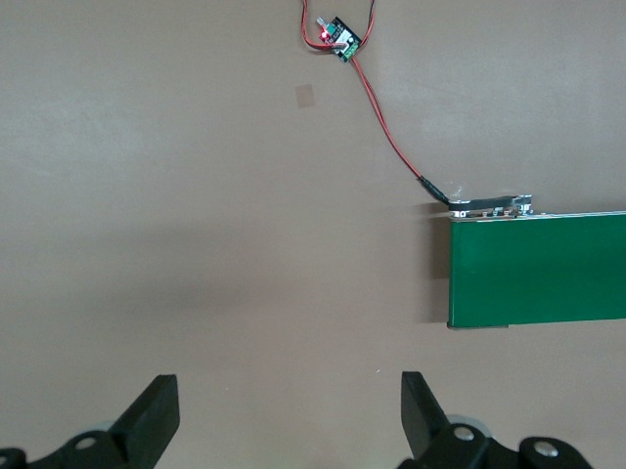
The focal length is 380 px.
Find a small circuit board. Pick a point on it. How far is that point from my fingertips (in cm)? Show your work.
Where the fingertips would meet: pixel (292, 381), depth ≈ 16.4 cm
Small circuit board: pixel (335, 33), depth ≈ 50.3 cm
Forward = object depth − fingertip depth = 50.3 − 16.4 = 33.9 cm
Right of the fingertips ≈ 3.7 cm
Down from the fingertips ≈ -33.6 cm
Total distance = √(forward² + right² + down²) = √(33.9² + 3.7² + (-33.6)²) = 47.9 cm
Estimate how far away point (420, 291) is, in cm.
58.5
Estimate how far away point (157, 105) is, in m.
0.530
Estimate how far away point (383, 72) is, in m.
0.521
